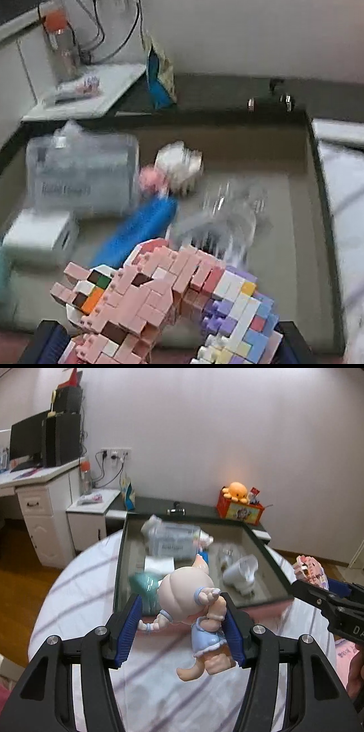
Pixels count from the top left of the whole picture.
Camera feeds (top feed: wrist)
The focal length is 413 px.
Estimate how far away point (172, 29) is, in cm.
125.6
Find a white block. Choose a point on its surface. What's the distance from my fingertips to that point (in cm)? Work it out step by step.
Where the fingertips would meet: pixel (168, 341), depth ≈ 12.9 cm
White block: pixel (40, 241), depth ≈ 30.1 cm
Forward = object depth - fingertip depth = 30.1 - 12.9 = 17.2 cm
Right of the fingertips ≈ -9.5 cm
Down from the fingertips ≈ -2.6 cm
Total distance = sqrt(forward^2 + right^2 + down^2) = sqrt(17.2^2 + (-9.5)^2 + (-2.6)^2) = 19.8 cm
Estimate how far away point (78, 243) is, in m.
0.328
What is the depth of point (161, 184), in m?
0.339
